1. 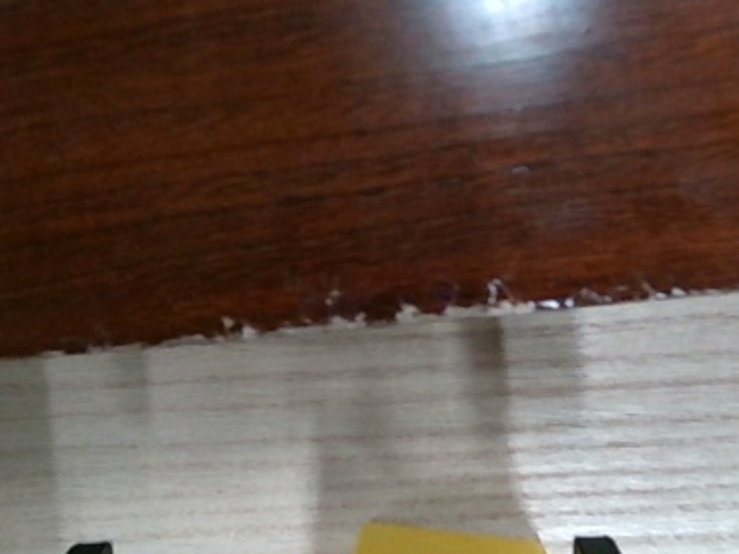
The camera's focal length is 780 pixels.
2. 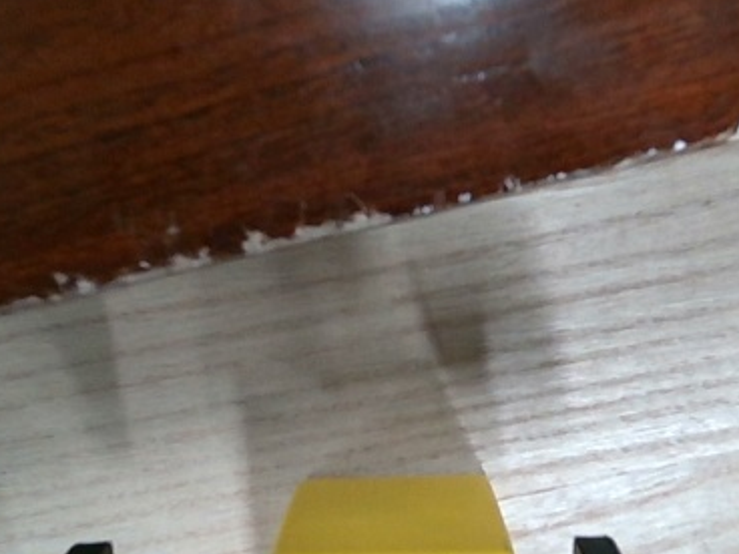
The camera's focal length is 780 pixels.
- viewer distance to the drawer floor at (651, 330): 19.3 centimetres
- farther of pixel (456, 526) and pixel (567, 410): Pixel (567, 410)
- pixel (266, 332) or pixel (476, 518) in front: Pixel (476, 518)
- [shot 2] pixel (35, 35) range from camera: 10.9 centimetres
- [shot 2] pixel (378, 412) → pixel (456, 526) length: 4.2 centimetres
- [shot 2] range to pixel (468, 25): 10.6 centimetres
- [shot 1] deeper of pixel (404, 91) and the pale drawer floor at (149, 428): The pale drawer floor at (149, 428)
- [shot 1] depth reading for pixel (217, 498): 20.9 centimetres
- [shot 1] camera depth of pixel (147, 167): 12.2 centimetres
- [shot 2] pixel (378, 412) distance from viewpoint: 19.7 centimetres
